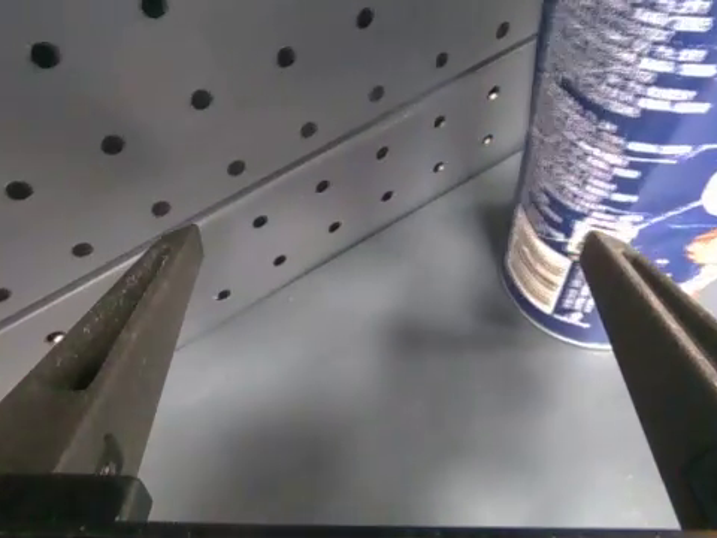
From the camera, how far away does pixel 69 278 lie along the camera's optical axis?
13.6 cm

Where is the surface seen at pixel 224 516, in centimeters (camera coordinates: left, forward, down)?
(4.1, 14.9, 7.6)

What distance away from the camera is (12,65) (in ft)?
0.313

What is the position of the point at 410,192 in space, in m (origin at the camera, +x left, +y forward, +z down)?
(-0.020, 0.192, -0.030)

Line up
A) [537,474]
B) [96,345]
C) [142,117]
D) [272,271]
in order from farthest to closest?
[272,271], [537,474], [142,117], [96,345]

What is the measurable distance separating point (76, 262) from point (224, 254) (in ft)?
0.143

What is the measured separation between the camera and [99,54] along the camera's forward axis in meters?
0.102

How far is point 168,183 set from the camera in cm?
13.2

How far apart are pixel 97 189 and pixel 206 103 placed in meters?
0.035

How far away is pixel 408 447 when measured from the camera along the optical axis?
15.5 centimetres

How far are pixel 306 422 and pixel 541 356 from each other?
3.24 inches

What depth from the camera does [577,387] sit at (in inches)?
6.32

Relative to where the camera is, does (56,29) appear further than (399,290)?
No

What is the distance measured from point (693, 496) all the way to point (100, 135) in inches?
5.54

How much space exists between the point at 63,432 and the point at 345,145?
0.376 ft

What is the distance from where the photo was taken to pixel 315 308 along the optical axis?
183 mm

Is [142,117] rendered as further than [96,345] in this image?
Yes

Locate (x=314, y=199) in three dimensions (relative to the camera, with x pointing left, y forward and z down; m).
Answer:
(0.015, 0.166, -0.023)

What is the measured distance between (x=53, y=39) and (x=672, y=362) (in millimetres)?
135

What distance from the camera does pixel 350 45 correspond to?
13.4 cm

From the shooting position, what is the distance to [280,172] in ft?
0.493

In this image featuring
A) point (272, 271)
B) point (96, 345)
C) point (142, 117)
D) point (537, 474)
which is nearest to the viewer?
point (96, 345)

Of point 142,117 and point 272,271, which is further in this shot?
point 272,271
